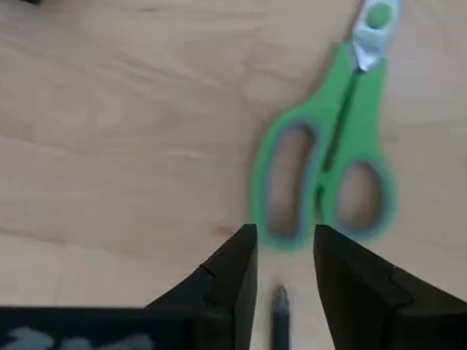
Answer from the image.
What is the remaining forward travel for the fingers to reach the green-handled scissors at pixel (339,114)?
63 millimeters forward.
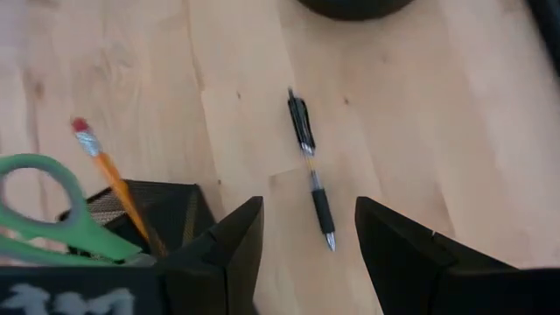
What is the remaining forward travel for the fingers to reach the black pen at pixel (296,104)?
165 millimeters forward.
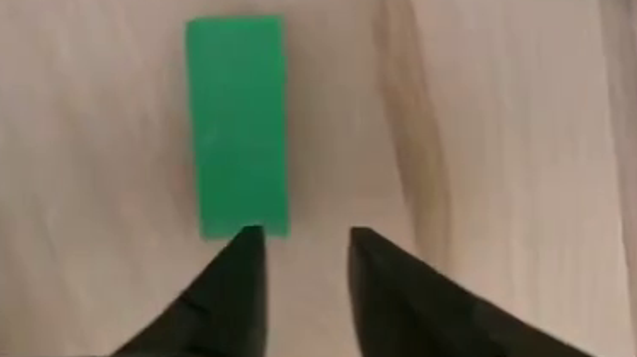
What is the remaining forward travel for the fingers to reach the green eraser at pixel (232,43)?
13 millimeters forward.
